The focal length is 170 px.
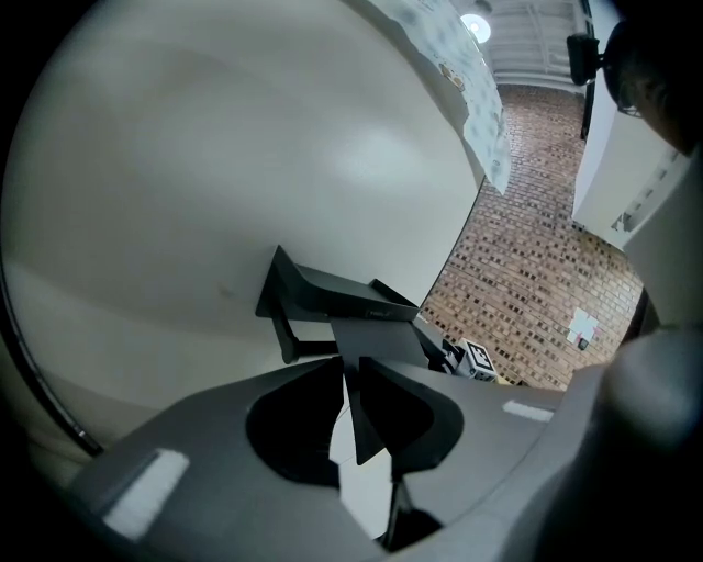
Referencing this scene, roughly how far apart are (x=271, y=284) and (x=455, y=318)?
2106 mm

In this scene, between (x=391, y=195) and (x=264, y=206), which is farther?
(x=391, y=195)

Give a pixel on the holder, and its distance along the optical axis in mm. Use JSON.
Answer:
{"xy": [331, 300], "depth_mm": 140}

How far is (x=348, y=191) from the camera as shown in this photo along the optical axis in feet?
0.636

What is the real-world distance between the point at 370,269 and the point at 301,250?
0.121 m

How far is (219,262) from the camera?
5.73 inches

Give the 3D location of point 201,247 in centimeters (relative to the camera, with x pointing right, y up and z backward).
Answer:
(-15.0, 3.2, -13.0)

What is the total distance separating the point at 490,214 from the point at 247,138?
2.623 m

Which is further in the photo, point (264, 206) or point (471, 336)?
point (471, 336)

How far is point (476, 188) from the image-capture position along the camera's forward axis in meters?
0.367

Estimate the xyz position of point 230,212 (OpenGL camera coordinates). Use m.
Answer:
(-0.120, 0.066, -0.134)

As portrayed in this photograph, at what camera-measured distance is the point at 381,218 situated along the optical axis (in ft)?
0.785

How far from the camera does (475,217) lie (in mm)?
1868

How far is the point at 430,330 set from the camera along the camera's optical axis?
0.754 feet

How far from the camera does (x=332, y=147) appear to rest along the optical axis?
0.159 meters

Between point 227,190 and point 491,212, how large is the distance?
266.2 cm

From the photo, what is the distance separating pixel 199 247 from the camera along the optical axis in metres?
0.129

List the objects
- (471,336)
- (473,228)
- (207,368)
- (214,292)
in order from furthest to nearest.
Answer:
(473,228)
(471,336)
(207,368)
(214,292)
